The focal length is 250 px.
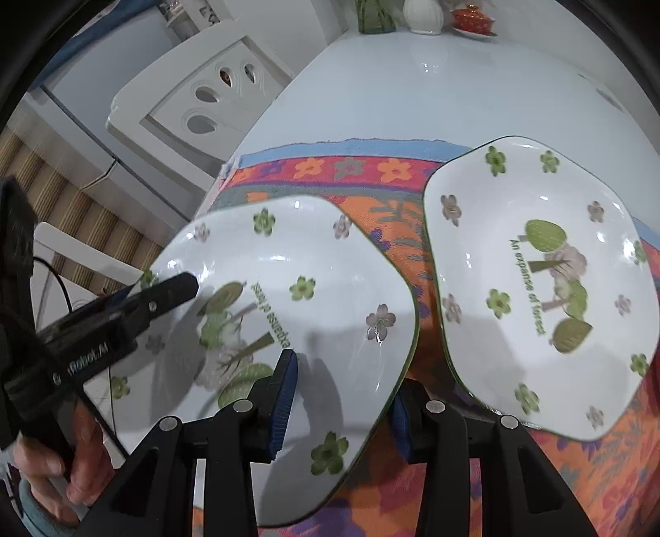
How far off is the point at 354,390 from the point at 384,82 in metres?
0.350

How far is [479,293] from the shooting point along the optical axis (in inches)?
4.79

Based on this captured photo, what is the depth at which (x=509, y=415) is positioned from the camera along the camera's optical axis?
0.064 metres

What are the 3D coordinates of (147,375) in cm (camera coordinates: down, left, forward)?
(5.9, 13.2, 13.9)

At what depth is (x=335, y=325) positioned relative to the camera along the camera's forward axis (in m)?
0.131

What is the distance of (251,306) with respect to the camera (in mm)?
153

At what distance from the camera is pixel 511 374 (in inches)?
3.89

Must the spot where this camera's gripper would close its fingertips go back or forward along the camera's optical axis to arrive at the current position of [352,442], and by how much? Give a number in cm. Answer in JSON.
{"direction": "back", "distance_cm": 3.9}

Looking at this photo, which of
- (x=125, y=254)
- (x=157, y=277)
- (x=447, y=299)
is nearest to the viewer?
(x=447, y=299)

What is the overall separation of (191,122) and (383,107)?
0.273 m

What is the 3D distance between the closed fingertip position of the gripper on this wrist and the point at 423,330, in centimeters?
5.2

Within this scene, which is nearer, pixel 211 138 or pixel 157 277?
pixel 157 277

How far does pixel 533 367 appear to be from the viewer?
0.102m

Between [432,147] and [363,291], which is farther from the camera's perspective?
[432,147]

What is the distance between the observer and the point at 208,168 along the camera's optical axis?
30.7 cm

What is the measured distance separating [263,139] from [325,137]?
0.276 feet

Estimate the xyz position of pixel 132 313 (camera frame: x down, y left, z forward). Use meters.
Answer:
(0.010, 0.099, 0.097)

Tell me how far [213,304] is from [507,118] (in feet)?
1.092

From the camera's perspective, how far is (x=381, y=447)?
11.8 centimetres

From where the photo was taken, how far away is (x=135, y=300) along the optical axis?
0.343 ft

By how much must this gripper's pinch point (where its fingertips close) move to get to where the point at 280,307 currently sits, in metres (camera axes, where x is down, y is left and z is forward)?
(-0.028, 0.031, 0.019)

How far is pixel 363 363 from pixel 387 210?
0.107 metres

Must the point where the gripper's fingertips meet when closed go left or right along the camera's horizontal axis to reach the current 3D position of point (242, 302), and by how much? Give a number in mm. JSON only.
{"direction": "left", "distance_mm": 58}

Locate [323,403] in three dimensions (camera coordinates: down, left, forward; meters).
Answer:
(0.053, 0.004, 0.115)

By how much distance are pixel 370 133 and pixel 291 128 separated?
0.317 feet

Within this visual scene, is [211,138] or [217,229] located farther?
[211,138]

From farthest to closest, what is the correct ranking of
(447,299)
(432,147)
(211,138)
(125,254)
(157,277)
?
(125,254)
(211,138)
(432,147)
(157,277)
(447,299)
